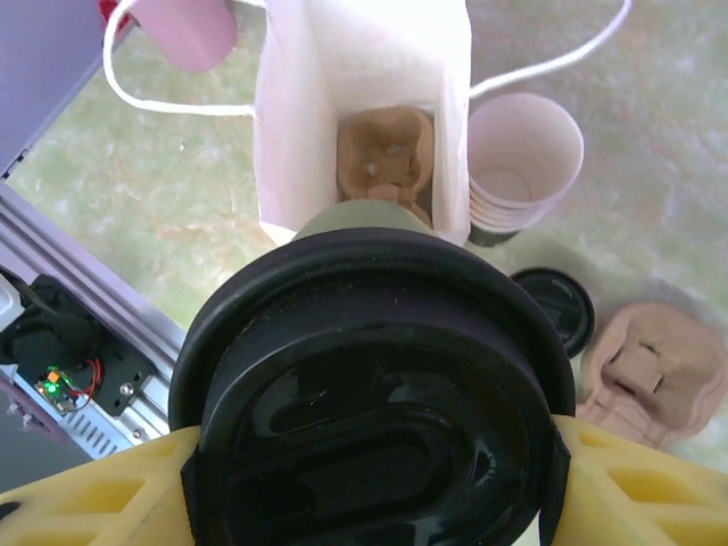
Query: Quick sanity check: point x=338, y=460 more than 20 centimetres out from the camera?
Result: No
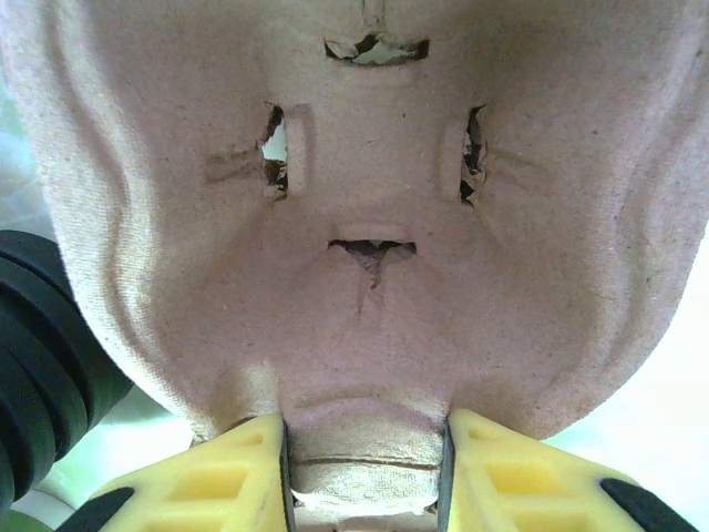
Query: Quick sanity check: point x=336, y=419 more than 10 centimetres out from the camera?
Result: No
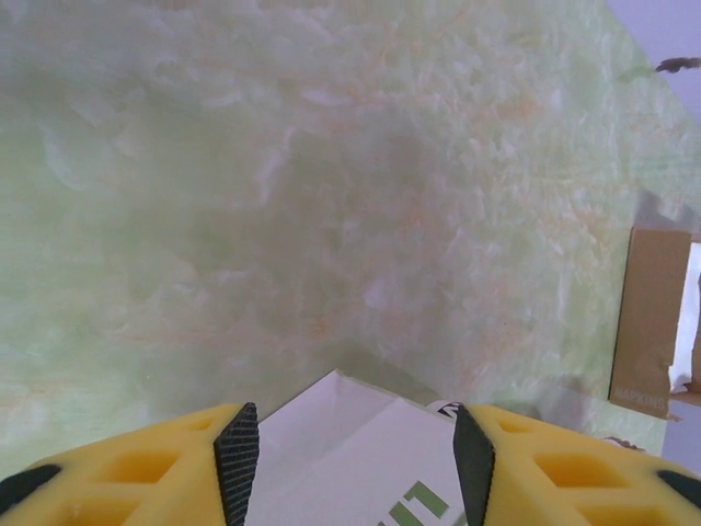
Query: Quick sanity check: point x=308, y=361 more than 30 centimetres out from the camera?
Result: No
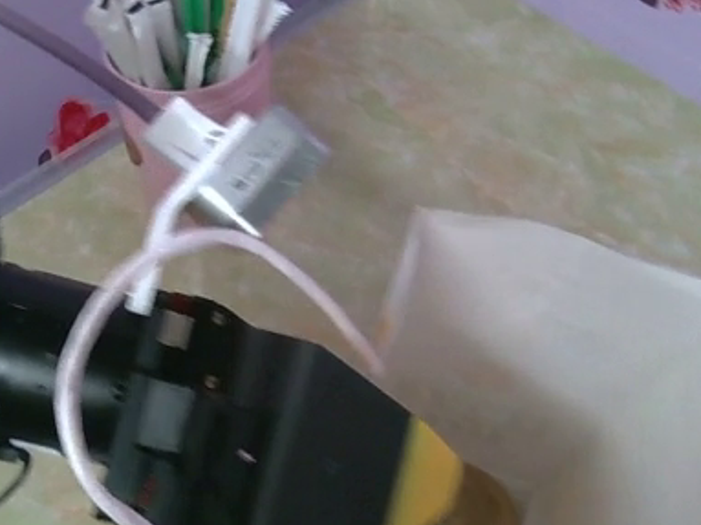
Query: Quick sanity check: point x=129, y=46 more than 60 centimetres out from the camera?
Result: No
